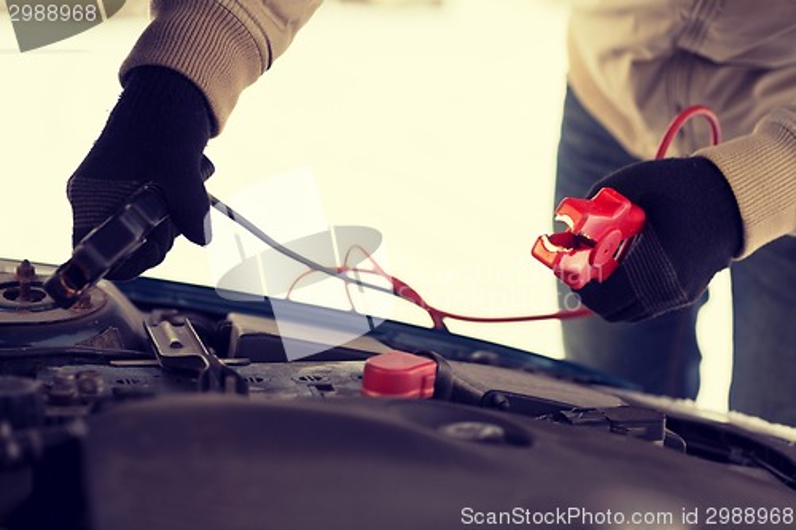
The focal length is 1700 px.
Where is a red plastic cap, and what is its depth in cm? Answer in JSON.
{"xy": [398, 376], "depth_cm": 124.6}
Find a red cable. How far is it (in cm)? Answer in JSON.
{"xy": [561, 315], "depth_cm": 160.1}
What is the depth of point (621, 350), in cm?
196.4
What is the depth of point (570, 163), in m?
1.970
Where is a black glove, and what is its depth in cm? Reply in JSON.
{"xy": [148, 156], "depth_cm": 141.5}
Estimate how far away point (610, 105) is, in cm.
188.2
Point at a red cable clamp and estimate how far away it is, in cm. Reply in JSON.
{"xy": [589, 237], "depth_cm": 133.0}
